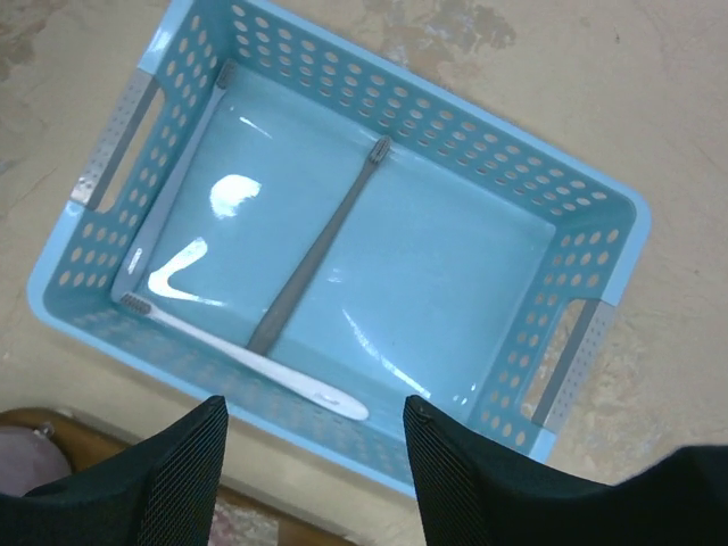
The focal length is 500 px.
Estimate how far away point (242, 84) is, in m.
0.348
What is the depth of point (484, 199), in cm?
35.9
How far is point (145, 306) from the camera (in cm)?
33.8
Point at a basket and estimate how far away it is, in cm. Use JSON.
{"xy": [494, 233], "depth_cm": 35.9}
